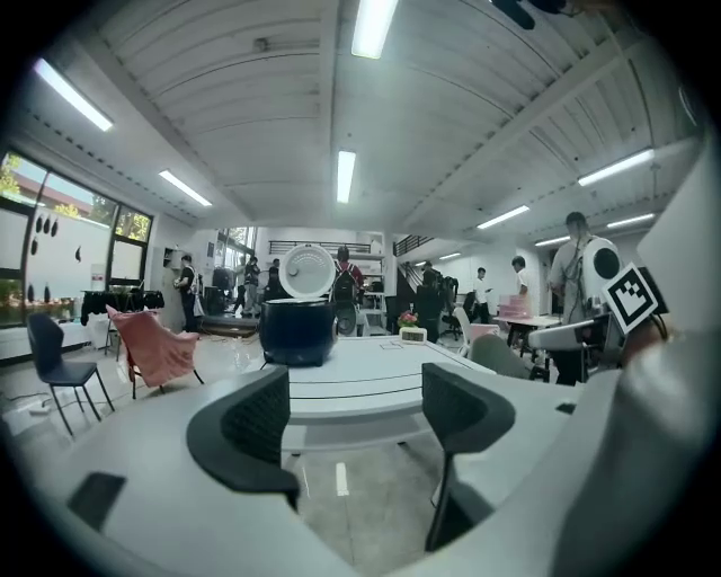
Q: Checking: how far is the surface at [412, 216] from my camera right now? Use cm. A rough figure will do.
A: 379 cm.
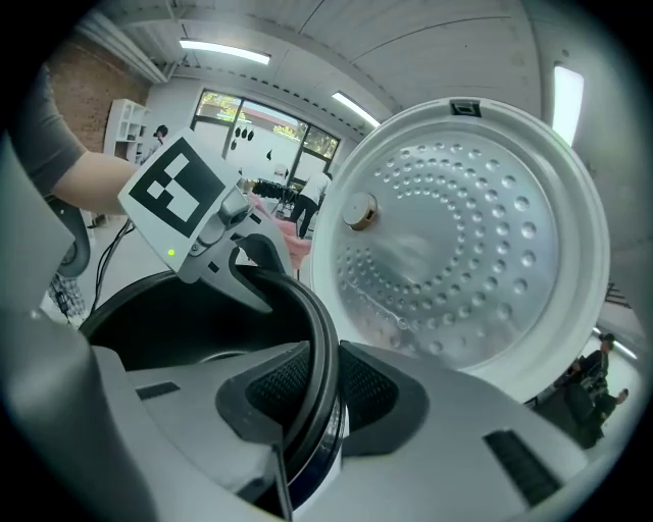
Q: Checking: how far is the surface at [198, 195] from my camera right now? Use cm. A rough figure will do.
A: 9 cm.
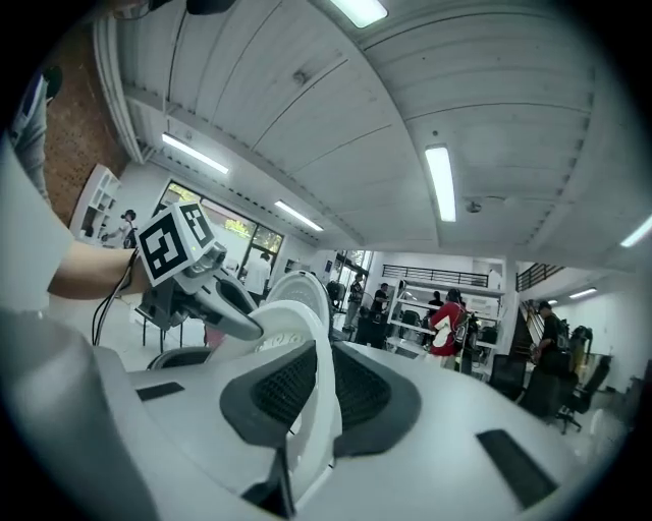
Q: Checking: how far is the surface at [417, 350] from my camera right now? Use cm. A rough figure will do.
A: 216 cm.
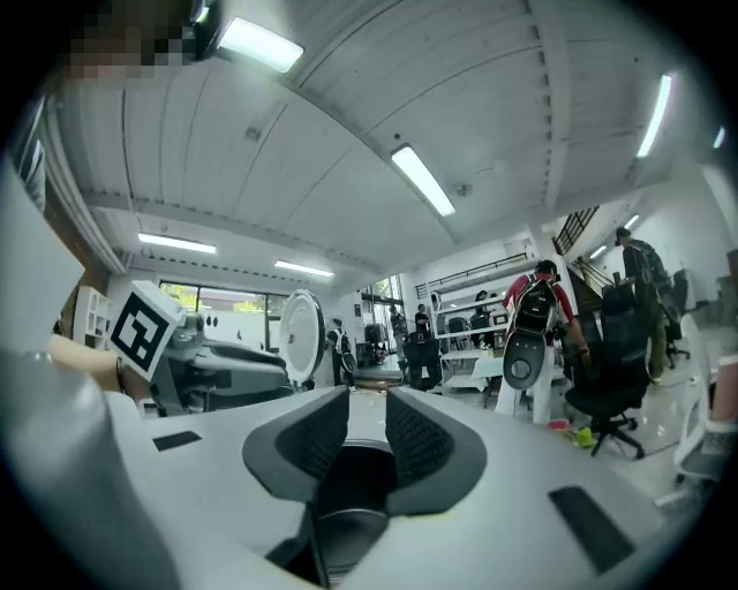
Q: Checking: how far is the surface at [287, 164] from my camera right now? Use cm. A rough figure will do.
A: 145 cm.
